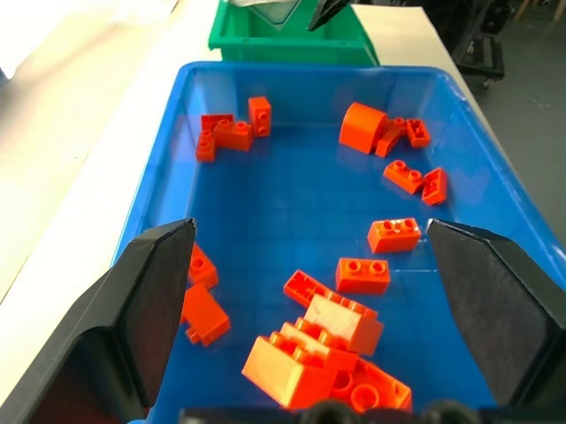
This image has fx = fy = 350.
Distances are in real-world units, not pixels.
Measured point to point, the point at x=445, y=154 and the point at x=469, y=261 are 229 mm apart.
The point at x=530, y=365 appears at a camera distance of 63 mm.
Between the point at x=232, y=110 and the point at x=445, y=154, the one closer to the camera is the point at x=445, y=154.
The estimated depth of the point at x=15, y=137 from the camera is 347 mm.
The distance between the lens and the point at x=432, y=227 is 102 mm.
